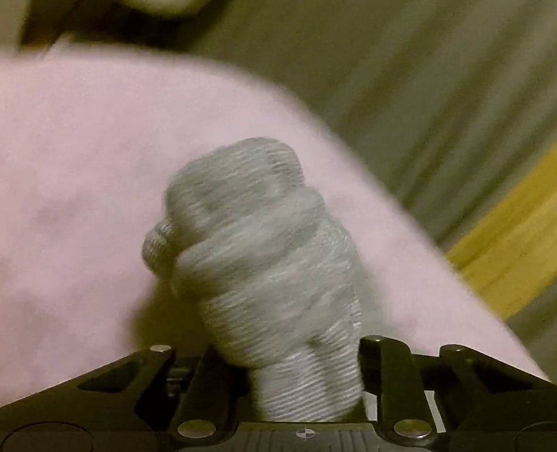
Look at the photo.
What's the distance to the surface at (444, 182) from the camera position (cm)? 112.3
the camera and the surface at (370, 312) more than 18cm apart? yes
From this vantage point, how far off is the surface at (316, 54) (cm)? 122.6
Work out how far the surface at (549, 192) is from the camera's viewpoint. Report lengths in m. 0.960
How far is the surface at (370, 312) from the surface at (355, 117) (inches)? 40.4
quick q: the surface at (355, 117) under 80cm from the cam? no
